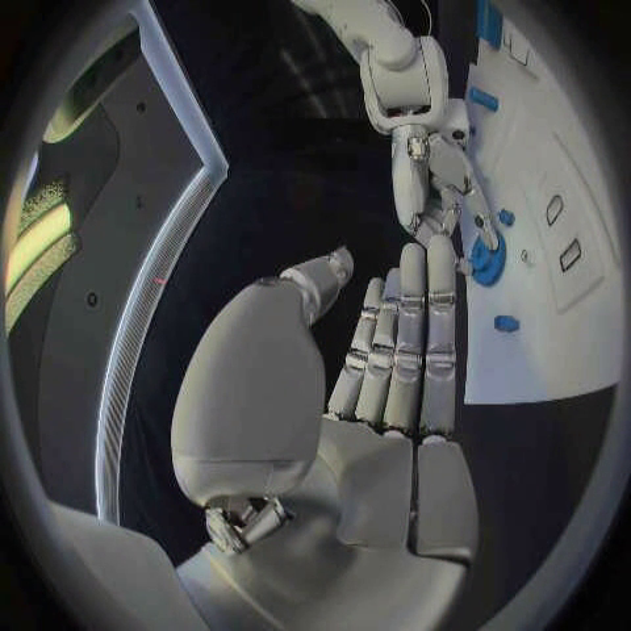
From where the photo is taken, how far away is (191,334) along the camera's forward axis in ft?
2.499

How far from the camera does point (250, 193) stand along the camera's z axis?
3.612ft

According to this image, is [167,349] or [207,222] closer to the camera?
[167,349]

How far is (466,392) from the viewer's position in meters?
0.195

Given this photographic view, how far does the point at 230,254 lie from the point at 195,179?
90.1cm

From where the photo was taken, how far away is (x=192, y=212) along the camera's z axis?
1.117 metres

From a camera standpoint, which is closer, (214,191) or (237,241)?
(237,241)

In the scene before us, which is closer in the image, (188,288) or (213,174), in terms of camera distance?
(188,288)

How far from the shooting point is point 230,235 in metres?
0.973

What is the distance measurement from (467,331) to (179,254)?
1.514 metres

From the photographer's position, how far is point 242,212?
1.038 meters

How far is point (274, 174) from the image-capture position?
111.9 cm

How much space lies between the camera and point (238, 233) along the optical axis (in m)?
0.963

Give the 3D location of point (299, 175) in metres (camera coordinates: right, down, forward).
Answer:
(-0.131, -0.734, 1.031)

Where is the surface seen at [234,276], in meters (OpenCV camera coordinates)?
(-0.430, -0.156, 0.840)

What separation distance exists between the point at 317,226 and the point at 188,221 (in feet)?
3.463

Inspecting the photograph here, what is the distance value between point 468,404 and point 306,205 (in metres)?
0.973

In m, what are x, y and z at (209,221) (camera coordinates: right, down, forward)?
(-0.808, -0.553, 1.102)

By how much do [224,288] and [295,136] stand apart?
1096 mm

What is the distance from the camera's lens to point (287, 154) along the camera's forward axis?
1176 millimetres

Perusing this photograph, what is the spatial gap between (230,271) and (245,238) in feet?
0.610
